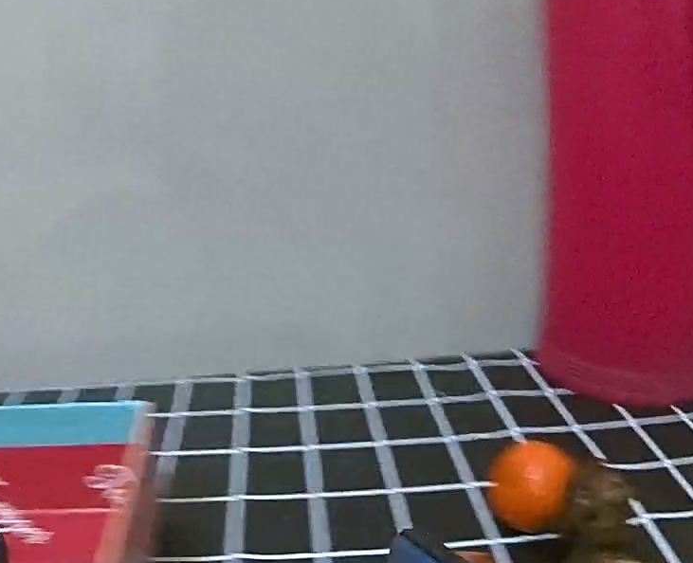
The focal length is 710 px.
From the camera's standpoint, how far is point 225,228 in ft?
1.59

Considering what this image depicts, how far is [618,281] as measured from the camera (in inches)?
16.10

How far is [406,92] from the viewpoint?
0.47 metres

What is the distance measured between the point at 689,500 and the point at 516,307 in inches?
8.83

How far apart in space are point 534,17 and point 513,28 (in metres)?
0.02

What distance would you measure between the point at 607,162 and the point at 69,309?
1.239ft

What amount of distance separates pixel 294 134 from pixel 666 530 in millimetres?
334

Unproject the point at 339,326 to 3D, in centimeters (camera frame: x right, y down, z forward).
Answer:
(-0.5, 3.2, 51.0)

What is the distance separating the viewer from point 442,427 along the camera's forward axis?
1.320ft

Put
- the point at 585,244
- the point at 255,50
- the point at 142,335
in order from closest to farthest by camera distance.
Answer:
the point at 585,244 < the point at 255,50 < the point at 142,335

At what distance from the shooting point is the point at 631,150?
0.39m

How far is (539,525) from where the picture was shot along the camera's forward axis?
29.3 cm

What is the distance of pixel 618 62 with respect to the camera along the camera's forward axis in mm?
375

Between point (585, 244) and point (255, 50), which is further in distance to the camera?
point (255, 50)

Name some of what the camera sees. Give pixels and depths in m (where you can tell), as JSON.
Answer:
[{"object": "brown fruit", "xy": [600, 520], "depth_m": 0.269}, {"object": "tall pink thermos jug", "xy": [647, 94], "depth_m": 0.373}, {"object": "red tray", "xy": [12, 530]}]

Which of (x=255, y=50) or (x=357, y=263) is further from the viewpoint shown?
(x=357, y=263)

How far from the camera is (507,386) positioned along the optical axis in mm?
450

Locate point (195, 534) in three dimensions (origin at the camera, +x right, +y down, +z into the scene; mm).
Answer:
(-67, 116, 304)
